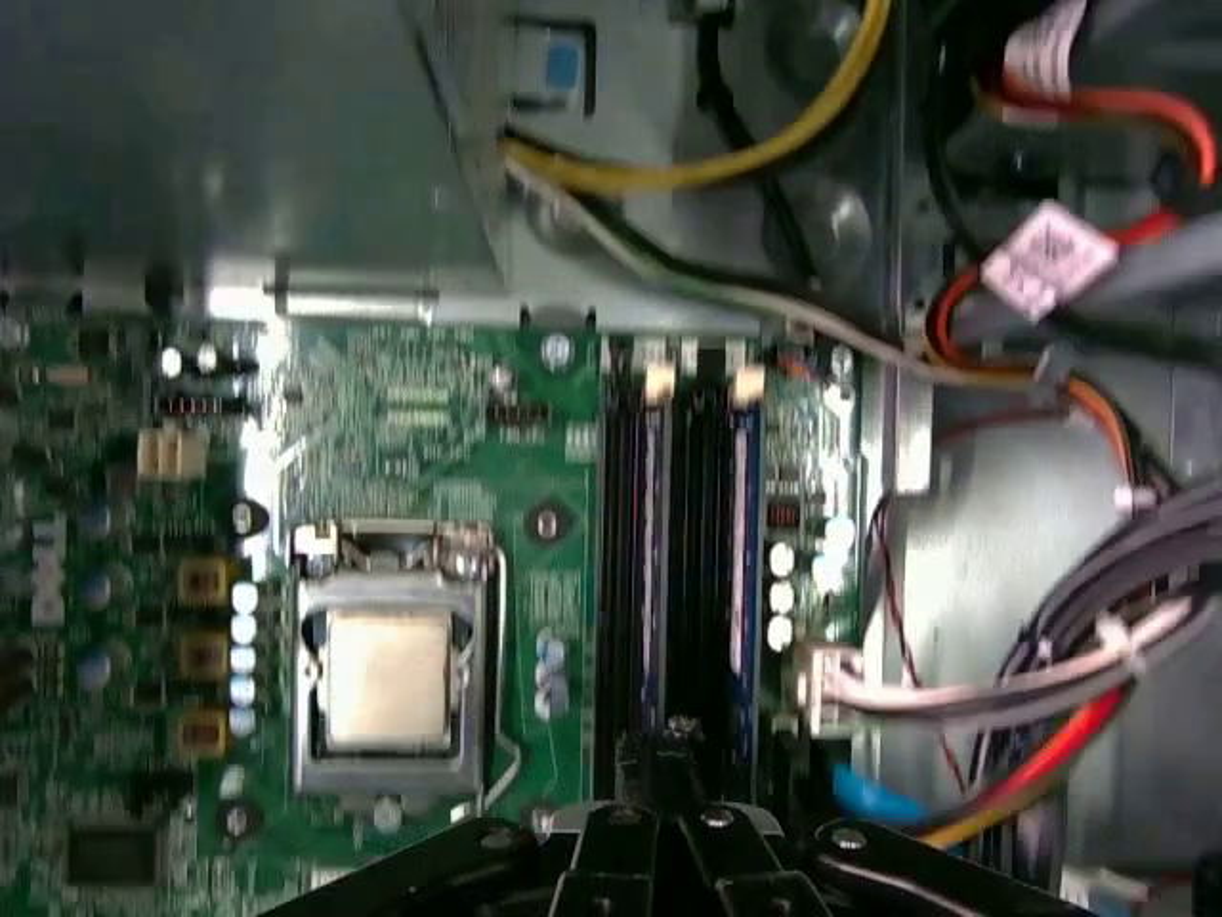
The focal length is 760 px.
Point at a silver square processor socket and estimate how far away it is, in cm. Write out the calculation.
Location: (388, 658)
Opposite edges: (385, 610), (385, 749)
Apparent span = 749 - 610 = 139 px
Real span ≈ 3.4 cm
Distance = focal length · real span / apparent span = 760 · 3.4 / 139 = 18.6 cm
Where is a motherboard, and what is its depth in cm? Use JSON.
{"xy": [354, 583], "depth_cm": 18.3}
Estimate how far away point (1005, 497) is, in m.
0.216
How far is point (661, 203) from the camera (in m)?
0.204
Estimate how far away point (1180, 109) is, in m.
0.123
